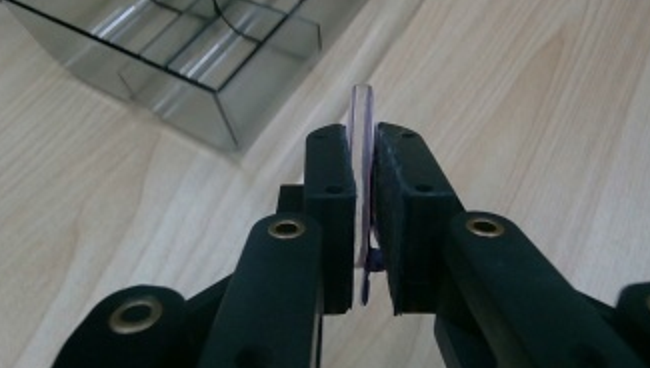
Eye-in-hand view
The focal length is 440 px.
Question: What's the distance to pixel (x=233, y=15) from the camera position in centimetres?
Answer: 23.0 cm

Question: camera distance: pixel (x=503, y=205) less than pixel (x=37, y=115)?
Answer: Yep

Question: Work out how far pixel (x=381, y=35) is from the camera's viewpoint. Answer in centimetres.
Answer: 21.7 cm

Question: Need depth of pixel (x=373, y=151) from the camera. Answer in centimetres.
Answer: 10.9 cm

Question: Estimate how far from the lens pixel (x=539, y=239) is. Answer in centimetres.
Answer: 15.9 cm

